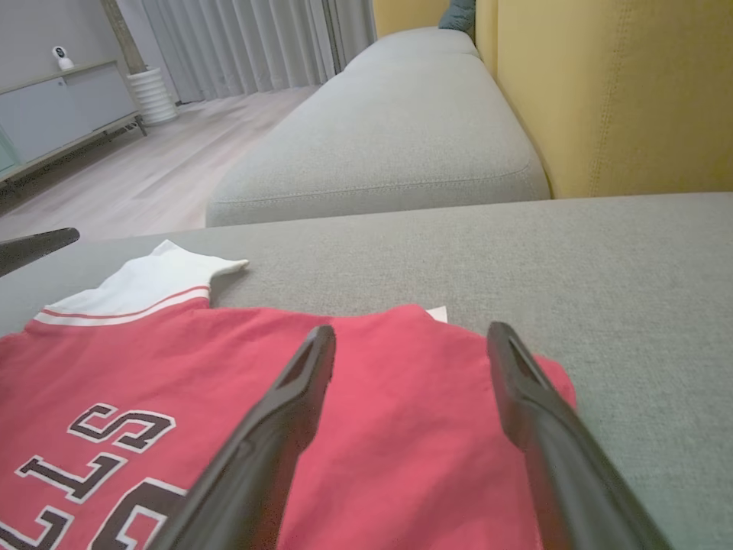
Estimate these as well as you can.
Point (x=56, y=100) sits 2.32 m from the camera.
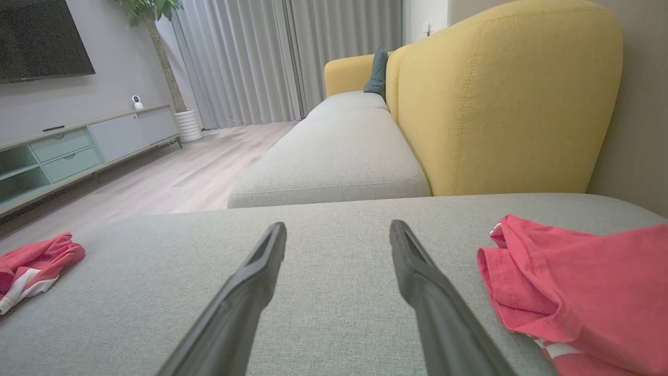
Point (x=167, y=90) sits 3.23 m from the camera.
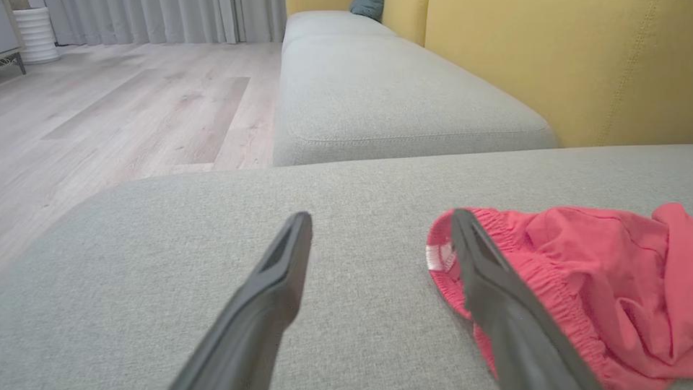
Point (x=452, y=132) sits 0.64 m from the camera.
